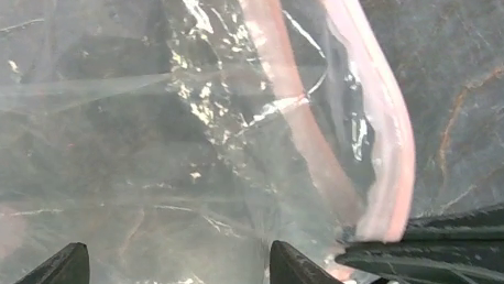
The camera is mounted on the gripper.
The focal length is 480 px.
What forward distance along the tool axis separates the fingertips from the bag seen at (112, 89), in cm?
roughly 17.1 cm
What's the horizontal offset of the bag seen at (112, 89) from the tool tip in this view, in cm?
left by 4.3 cm
